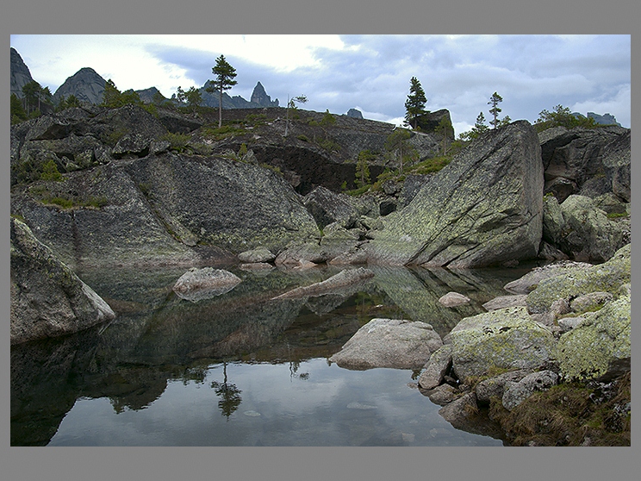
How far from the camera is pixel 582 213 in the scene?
31.8 m

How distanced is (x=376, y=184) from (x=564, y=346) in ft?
191

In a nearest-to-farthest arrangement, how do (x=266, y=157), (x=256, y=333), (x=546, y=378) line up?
(x=546, y=378) → (x=256, y=333) → (x=266, y=157)

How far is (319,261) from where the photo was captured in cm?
3634

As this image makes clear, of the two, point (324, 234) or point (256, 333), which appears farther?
point (324, 234)

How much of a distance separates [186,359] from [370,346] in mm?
4501

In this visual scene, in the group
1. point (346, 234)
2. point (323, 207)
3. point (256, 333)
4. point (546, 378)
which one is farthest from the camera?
point (323, 207)

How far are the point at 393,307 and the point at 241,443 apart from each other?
1146cm

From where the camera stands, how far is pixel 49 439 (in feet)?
23.9

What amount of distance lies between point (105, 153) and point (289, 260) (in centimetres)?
1958

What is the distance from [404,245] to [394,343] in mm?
23060

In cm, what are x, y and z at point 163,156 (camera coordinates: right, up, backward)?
(-1427, 762, -4272)

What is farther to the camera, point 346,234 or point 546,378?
point 346,234

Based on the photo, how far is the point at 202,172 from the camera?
43186 millimetres

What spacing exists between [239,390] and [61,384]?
3928mm

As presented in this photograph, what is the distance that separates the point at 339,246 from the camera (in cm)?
3788

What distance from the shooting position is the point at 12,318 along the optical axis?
42.0 ft

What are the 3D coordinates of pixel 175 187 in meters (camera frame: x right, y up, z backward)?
(-12.97, 4.73, -42.06)

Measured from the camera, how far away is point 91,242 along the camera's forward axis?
36.6 m

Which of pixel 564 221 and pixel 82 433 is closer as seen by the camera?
pixel 82 433

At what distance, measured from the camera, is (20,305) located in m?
12.8

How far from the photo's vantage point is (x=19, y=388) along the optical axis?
959 centimetres

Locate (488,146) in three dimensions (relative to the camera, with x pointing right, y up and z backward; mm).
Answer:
(11463, 6456, -32219)
